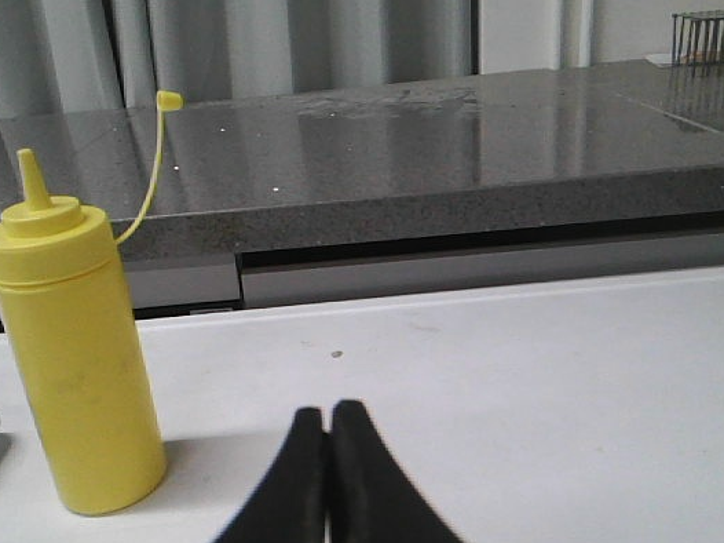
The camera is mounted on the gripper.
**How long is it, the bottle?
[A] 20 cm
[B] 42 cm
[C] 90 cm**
A

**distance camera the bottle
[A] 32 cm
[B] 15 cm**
A

